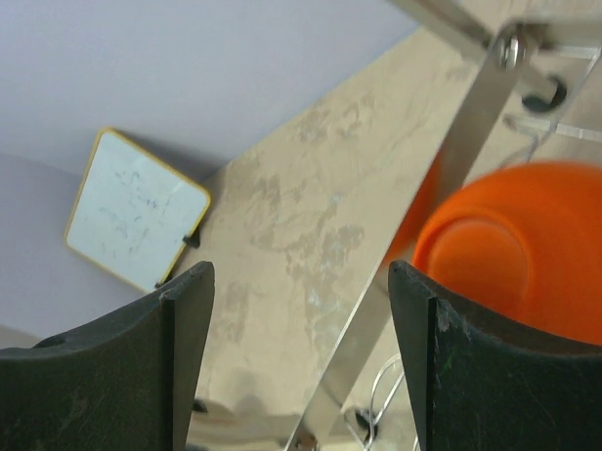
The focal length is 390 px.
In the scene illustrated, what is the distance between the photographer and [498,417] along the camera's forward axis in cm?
6.6

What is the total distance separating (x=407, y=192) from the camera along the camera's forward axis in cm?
31.3

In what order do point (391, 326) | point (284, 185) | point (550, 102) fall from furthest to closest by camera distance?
point (284, 185)
point (391, 326)
point (550, 102)

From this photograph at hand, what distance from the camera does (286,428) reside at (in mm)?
248

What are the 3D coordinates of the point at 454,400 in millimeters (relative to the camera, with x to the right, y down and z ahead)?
(34, 39, 84)

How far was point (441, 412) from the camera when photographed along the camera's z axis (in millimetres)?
93

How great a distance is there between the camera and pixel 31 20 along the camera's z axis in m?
0.41

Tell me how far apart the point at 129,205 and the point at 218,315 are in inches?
11.08

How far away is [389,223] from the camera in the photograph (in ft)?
1.05

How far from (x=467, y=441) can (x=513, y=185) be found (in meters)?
0.09

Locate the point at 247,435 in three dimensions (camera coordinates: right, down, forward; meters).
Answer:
(-0.032, 0.127, 0.229)

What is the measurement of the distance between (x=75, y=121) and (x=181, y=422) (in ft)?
2.08

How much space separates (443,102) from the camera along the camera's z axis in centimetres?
30.2

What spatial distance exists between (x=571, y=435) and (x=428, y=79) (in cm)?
31.5

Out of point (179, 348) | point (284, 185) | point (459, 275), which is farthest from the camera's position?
point (284, 185)

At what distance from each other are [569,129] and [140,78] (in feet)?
1.54

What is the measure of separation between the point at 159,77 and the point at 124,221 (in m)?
0.33

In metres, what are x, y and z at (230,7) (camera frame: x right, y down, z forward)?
(-0.068, -0.208, 0.364)

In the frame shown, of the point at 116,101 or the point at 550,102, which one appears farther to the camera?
the point at 116,101

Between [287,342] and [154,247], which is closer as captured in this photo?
[287,342]

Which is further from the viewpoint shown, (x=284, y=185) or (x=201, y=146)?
(x=201, y=146)

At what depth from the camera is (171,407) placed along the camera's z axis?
100 mm

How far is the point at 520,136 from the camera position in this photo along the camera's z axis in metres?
0.24
